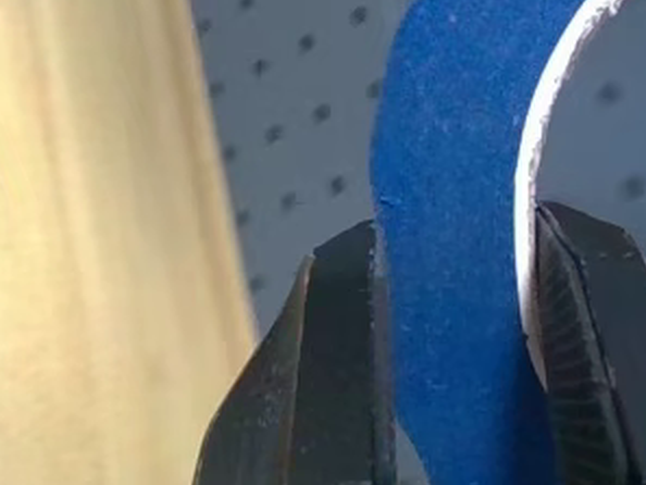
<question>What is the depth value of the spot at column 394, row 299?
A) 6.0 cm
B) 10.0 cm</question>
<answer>B</answer>
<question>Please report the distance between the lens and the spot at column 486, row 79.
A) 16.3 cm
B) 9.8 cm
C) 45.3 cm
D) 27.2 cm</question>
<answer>B</answer>
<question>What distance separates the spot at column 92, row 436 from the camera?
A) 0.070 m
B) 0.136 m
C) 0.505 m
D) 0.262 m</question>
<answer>D</answer>
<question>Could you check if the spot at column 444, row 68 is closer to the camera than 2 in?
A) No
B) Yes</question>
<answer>A</answer>
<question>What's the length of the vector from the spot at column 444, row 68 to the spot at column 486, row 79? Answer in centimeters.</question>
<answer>0.5 cm</answer>
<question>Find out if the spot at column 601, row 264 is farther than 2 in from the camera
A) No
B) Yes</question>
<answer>B</answer>
